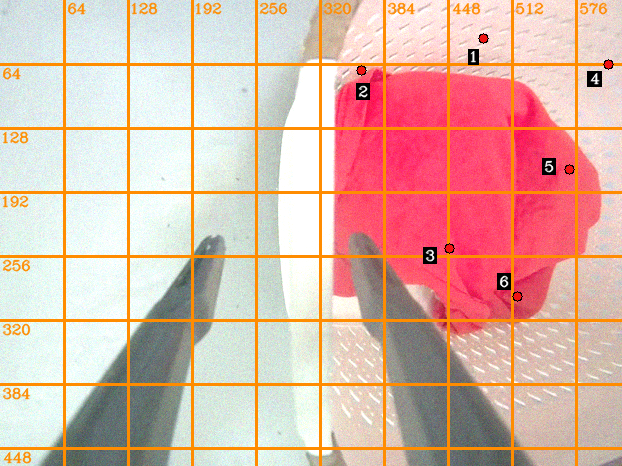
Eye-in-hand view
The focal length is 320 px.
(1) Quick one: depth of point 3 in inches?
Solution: 8.7 inches
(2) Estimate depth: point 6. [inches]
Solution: 10.5 inches
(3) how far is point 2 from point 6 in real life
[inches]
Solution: 8.6 inches
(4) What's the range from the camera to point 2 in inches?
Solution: 8.3 inches
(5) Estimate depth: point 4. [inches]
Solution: 8.0 inches
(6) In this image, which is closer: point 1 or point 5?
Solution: point 1
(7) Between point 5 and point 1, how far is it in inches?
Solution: 4.4 inches
